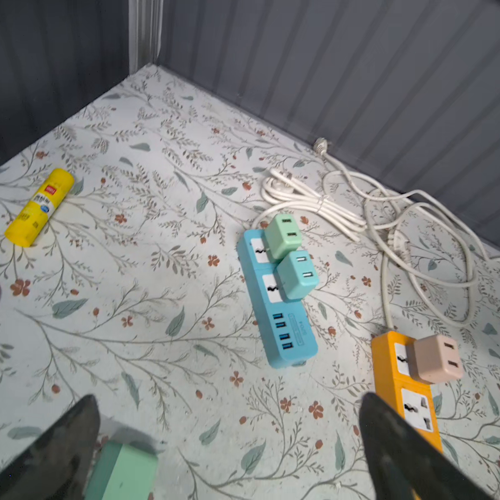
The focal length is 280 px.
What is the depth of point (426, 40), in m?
0.43
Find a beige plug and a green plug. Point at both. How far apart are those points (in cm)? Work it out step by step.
Beige plug: at (435, 358), depth ≈ 29.8 cm
Green plug: at (282, 233), depth ≈ 31.9 cm
Offset in the image plane ≈ 20.1 cm
Depth offset = 31.9 - 29.8 = 2.1 cm
Straight-line distance = √(offset in the image plane² + depth offset²) = √(20.1² + 2.1²) = 20.2 cm
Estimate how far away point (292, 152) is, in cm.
53.9
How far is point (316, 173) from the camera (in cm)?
52.7
